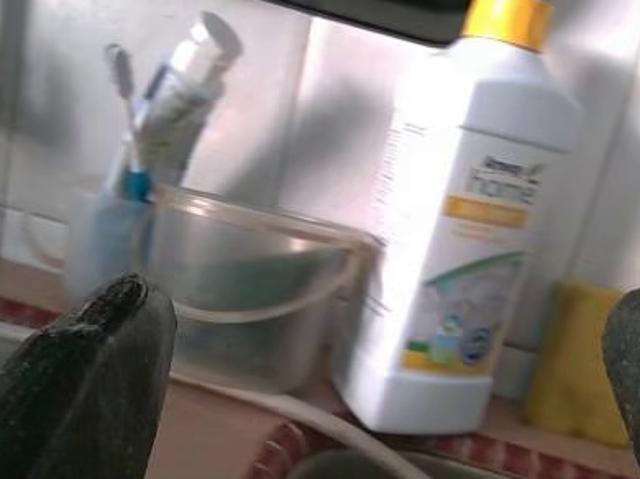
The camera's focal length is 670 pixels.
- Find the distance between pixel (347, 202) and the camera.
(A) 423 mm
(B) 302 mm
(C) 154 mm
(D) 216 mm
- (A) 423 mm
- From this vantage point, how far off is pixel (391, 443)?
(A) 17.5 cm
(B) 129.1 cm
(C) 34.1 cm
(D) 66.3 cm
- (C) 34.1 cm
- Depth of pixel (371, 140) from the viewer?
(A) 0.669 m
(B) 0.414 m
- (B) 0.414 m
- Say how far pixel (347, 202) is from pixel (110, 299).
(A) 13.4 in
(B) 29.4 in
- (A) 13.4 in
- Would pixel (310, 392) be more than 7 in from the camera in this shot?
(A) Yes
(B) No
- (A) Yes
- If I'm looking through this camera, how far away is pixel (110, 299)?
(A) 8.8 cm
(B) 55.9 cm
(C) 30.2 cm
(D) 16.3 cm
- (A) 8.8 cm
